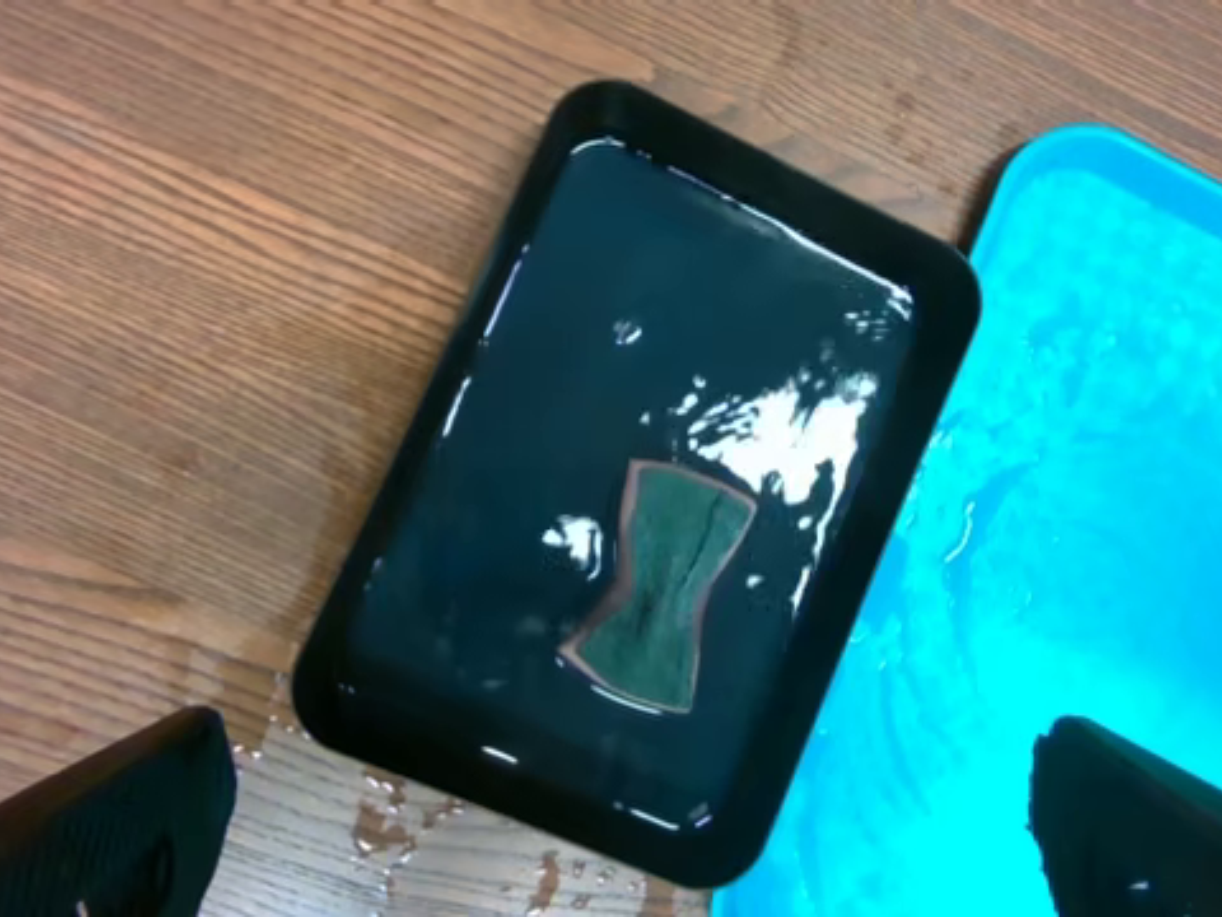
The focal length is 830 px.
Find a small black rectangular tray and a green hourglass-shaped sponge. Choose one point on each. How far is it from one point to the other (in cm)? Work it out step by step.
Small black rectangular tray: pixel (556, 332), depth ≈ 34.5 cm
Green hourglass-shaped sponge: pixel (663, 584), depth ≈ 32.6 cm
Difference in the image plane ≈ 11.1 cm
Depth difference = 34.5 - 32.6 = 1.9 cm
Straight-line distance = sqrt(difference in the image plane^2 + depth difference^2) = sqrt(11.1^2 + 1.9^2) = 11.3 cm
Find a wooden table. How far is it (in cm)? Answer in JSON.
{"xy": [72, 304], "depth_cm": 32.3}
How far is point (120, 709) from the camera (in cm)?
32.0
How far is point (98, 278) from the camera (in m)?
0.325
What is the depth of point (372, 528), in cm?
31.5
